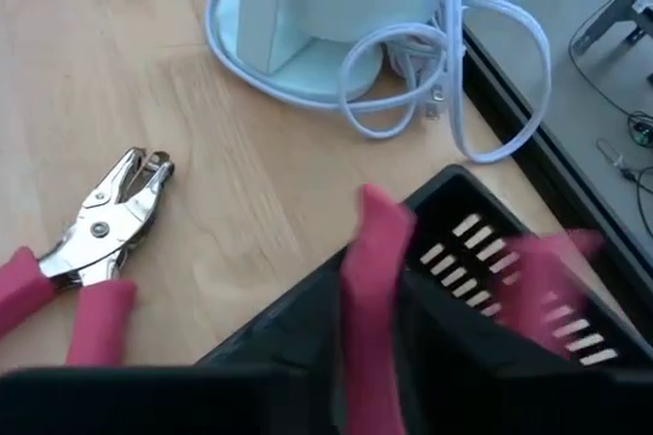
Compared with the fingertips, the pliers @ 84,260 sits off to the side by 0.100 meters to the left.
